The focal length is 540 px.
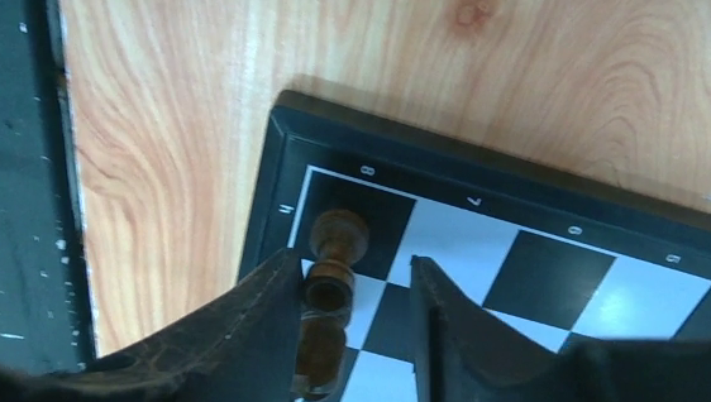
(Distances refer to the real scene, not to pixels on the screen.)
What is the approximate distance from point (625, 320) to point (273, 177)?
0.395ft

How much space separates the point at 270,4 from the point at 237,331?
0.097 m

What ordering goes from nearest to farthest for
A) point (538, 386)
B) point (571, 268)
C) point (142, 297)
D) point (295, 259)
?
point (538, 386) → point (295, 259) → point (571, 268) → point (142, 297)

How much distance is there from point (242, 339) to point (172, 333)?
0.013 m

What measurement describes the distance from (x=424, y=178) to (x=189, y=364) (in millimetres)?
95

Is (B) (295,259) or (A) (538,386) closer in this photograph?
(A) (538,386)

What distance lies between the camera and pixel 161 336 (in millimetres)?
89

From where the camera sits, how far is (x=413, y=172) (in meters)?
0.154

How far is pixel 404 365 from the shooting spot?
0.191m

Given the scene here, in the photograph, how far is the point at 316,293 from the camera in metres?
0.151

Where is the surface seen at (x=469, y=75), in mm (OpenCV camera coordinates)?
(33, -36, 154)

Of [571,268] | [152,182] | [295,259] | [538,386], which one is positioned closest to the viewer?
[538,386]

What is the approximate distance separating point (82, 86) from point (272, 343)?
11.3cm

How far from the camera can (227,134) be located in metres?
0.172

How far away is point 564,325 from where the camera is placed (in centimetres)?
17.5

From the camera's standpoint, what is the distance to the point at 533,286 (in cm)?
16.8

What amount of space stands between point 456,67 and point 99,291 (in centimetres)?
15.7

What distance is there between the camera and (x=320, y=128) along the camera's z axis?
0.152 metres

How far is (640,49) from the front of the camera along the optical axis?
0.476ft

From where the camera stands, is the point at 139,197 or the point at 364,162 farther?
the point at 139,197

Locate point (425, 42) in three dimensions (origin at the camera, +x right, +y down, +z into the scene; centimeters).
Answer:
(2.0, -4.4, 15.1)

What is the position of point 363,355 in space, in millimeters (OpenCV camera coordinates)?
(3, 54, 191)
